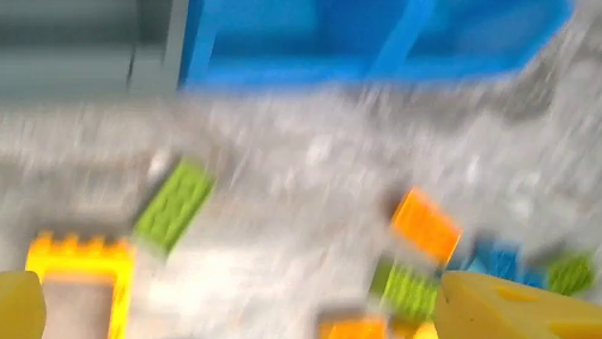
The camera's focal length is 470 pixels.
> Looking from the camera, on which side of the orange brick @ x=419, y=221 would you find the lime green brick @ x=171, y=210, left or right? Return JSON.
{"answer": "left"}
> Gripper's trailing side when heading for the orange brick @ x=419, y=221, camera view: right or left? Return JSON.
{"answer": "left"}
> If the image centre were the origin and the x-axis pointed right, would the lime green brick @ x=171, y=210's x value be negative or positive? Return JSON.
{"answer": "negative"}
